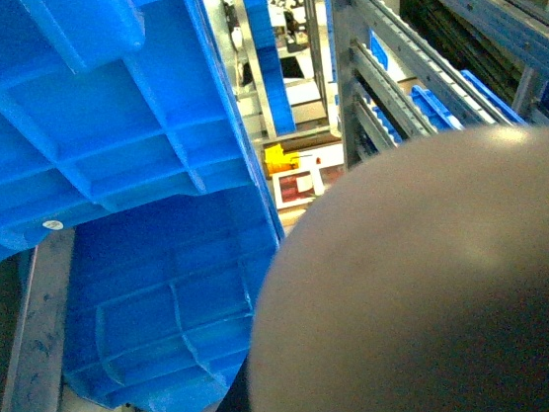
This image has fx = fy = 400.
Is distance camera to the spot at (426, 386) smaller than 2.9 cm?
no
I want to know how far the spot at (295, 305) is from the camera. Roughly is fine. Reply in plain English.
About 7 cm from the camera.
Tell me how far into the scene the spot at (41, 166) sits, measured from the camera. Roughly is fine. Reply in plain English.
About 18 cm from the camera.
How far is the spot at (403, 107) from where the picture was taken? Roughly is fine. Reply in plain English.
It's 81 cm away.
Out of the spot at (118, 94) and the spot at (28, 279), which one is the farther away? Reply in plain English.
The spot at (28, 279) is more distant.
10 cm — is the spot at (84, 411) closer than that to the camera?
no
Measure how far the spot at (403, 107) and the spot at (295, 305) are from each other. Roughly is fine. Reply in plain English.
82 cm or so.
